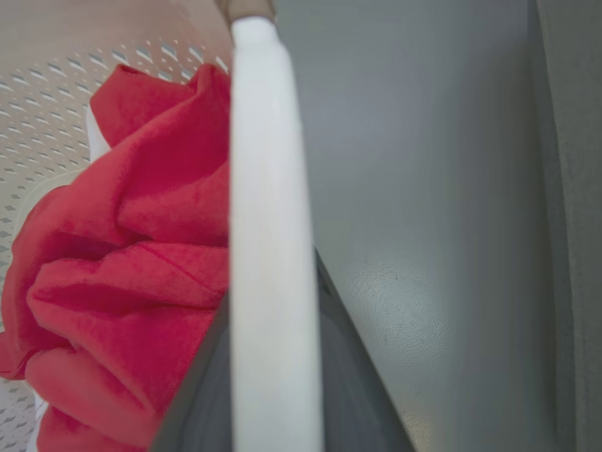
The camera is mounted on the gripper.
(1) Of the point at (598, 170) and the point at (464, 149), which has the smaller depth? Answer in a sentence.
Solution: Pretty sure it's the point at (598, 170).
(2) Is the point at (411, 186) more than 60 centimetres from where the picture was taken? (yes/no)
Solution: No
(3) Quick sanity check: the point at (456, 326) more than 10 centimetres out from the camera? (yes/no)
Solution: Yes
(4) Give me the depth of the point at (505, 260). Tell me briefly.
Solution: Roughly 29 centimetres.
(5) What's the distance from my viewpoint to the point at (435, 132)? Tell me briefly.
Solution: 33 centimetres or so.
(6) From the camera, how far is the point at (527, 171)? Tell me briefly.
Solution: 31 centimetres from the camera.
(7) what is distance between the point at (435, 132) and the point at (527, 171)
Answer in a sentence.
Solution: It's about 9 centimetres.
